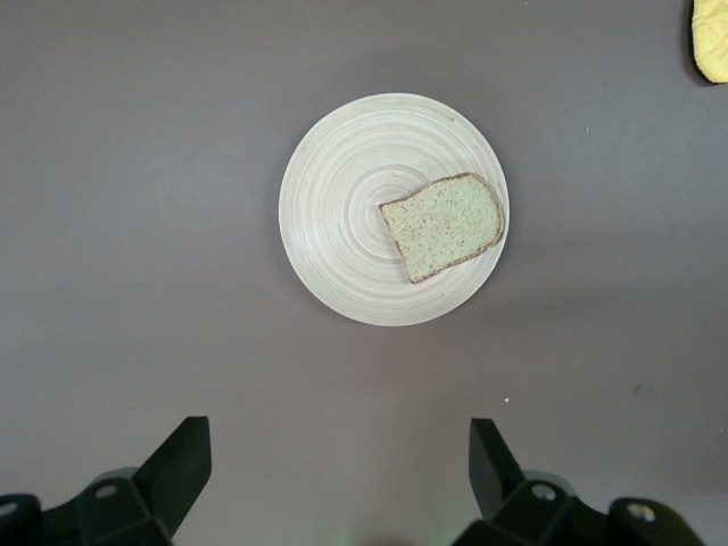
How far off is the bread @ [444, 224] from the fingertips in each gripper direction? No need to be exact. Say it as you would aloud.
Right: eleven centimetres; up: ten centimetres; forward: forty-two centimetres.
